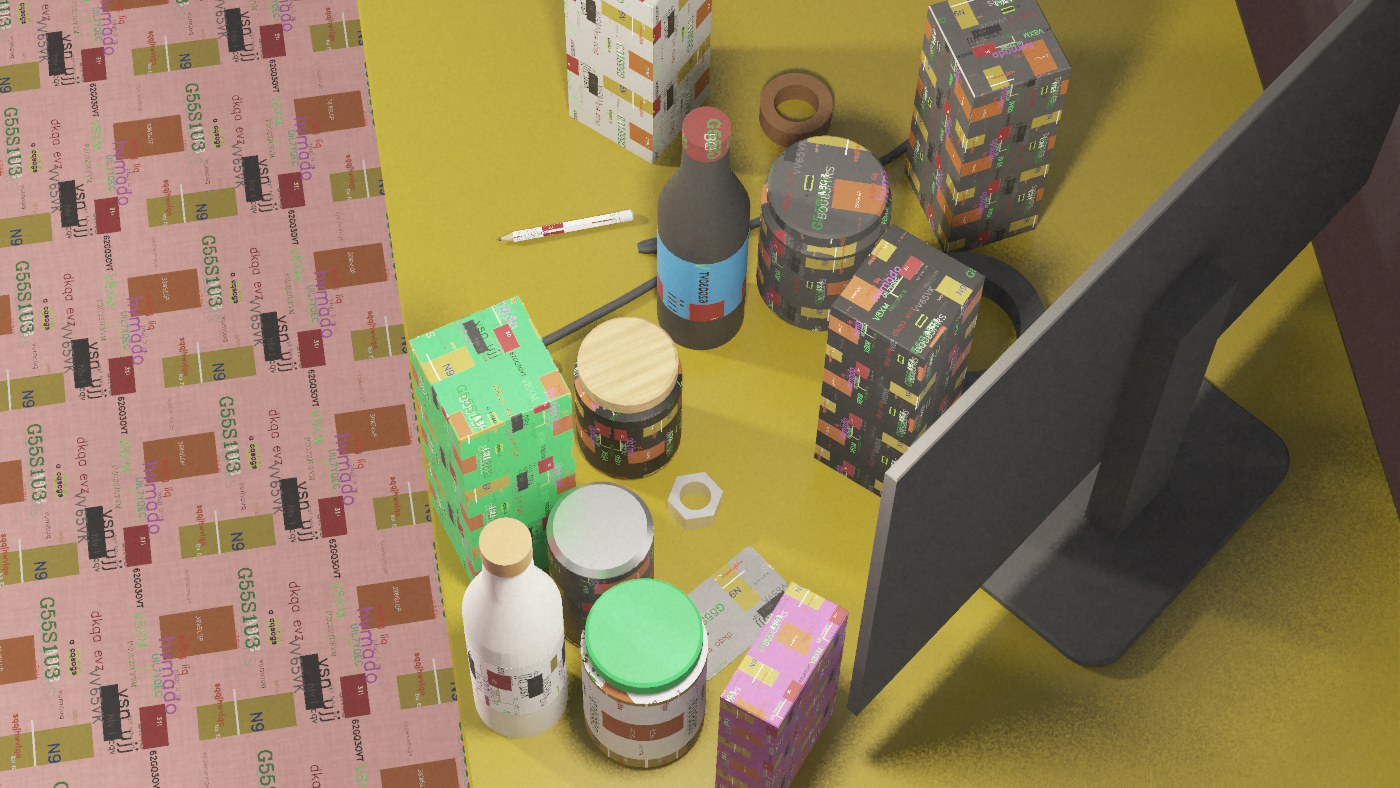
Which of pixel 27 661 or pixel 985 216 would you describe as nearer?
pixel 985 216

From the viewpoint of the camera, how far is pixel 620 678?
171.6 centimetres

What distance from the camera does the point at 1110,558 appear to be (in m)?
1.893

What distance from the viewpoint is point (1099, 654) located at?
1.861m

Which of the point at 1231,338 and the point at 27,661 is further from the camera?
the point at 27,661

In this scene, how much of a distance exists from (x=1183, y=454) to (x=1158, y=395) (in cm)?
21.6

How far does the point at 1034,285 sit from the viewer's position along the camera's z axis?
2001mm

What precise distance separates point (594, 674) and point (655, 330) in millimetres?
244

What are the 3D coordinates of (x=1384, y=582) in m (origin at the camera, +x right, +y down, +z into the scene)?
(0.449, 0.124, 1.899)

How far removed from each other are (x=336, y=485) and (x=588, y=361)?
3.780 ft

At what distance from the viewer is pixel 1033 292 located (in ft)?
6.464

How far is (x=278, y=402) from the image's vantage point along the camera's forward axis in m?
2.995

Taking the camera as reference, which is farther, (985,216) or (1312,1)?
(1312,1)

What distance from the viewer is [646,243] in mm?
2004

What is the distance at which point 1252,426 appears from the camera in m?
1.941

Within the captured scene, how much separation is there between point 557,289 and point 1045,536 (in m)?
0.376

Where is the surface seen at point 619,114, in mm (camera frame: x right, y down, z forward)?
(-56, -194, 2014)
